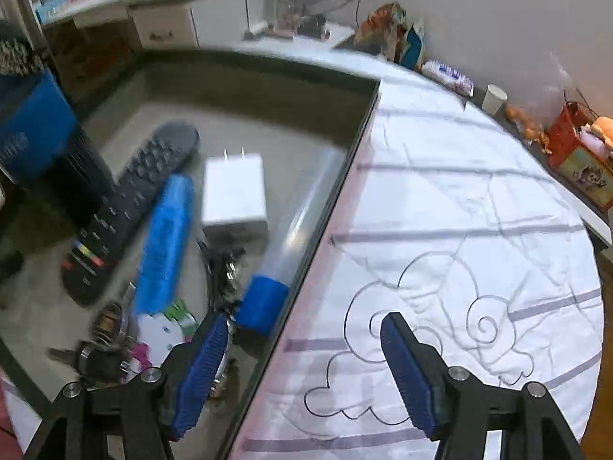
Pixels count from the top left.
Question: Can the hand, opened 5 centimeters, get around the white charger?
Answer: yes

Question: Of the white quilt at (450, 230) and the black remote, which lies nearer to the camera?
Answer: the black remote

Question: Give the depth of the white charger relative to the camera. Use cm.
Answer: 14.5 centimeters

